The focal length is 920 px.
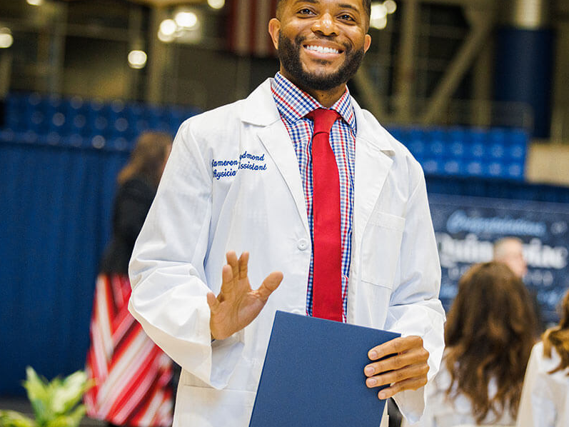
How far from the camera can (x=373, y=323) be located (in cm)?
156

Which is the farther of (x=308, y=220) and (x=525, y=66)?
(x=525, y=66)

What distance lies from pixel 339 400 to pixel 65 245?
5929mm

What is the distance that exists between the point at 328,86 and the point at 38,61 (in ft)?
48.1

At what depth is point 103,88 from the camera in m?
15.9

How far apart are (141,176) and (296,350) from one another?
3.37m

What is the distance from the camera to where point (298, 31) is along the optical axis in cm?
160

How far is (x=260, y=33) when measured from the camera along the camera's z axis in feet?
50.2

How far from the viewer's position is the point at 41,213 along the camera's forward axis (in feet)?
23.2

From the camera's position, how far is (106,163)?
730 centimetres

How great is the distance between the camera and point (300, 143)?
5.27ft

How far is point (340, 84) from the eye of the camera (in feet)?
5.32

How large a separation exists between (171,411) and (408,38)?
524 inches

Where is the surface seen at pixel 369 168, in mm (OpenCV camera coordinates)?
(150, -79, 1632)

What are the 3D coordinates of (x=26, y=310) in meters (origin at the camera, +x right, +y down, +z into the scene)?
(-1.93, 0.72, 6.93)

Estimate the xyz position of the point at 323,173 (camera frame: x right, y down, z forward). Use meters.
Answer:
(0.07, -0.07, 1.58)

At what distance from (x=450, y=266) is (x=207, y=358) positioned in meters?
6.33

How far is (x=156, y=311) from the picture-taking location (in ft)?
4.75

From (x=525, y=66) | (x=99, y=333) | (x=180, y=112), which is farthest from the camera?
(x=525, y=66)

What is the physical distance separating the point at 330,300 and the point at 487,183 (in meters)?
7.66

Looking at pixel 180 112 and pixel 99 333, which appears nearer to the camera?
pixel 99 333

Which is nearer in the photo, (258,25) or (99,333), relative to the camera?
(99,333)

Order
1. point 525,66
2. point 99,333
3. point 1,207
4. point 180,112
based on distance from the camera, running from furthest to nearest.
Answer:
point 525,66 → point 180,112 → point 1,207 → point 99,333
